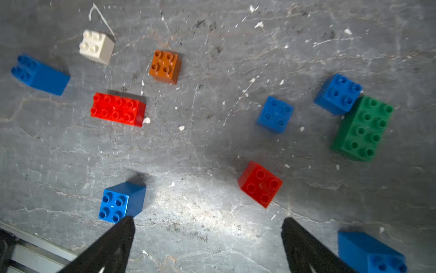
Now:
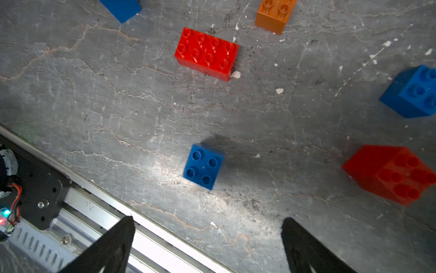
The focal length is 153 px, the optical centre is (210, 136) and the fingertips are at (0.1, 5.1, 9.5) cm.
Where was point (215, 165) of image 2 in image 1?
[120, 204]
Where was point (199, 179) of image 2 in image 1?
[111, 218]
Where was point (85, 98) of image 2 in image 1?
[25, 160]
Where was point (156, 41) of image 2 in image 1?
[81, 103]
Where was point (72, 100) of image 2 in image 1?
[13, 164]
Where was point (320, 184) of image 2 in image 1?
[224, 199]
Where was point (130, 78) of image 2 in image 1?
[63, 136]
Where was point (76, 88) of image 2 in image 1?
[16, 152]
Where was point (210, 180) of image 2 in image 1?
[119, 218]
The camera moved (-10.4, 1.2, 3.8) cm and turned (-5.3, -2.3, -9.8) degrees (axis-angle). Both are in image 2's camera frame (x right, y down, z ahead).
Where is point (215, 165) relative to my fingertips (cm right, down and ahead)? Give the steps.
In image 1: (120, 204)
Lens distortion: small
Without the rotation = (120, 204) rotated by (5.3, 2.3, 9.8) degrees = (122, 172)
Shift in x = 122 - 215 = -93 px
Pixels from centre = 122 - 210 = -88 px
Depth = (focal length * move right - pixels from centre * move ahead) / shift = (153 * (-10.4) - (-88) * 3.8) / (-93) = (-1591.2 - (-334.4)) / (-93) = -1256.8 / (-93) = 13.5 cm
Right of the camera ~ 0.4 cm
Down from the camera ~ 2.4 cm
From the fingertips = (right, down, depth) - fingertips = (0.4, 2.4, 13.5) - (0.1, 5.1, 9.5) = (0.3, -2.7, 4.0) cm
Would the fingertips close on that exact spot? no
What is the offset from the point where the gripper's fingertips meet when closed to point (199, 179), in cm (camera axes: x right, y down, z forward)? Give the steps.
In image 1: (111, 218)
Lens distortion: small
Without the rotation = (111, 218) rotated by (5.3, 2.3, 9.8) degrees = (113, 183)
Shift in x = 113 - 199 = -86 px
Pixels from centre = 113 - 210 = -97 px
Depth = (focal length * move right - pixels from centre * move ahead) / shift = (153 * (-10.4) - (-97) * 3.8) / (-86) = (-1591.2 - (-368.6)) / (-86) = -1222.6 / (-86) = 14.2 cm
Right of the camera ~ -0.9 cm
Down from the camera ~ 3.7 cm
From the fingertips = (right, down, depth) - fingertips = (-0.9, 3.7, 14.2) - (0.1, 5.1, 9.5) = (-1.0, -1.4, 4.7) cm
Would the fingertips close on that exact spot? no
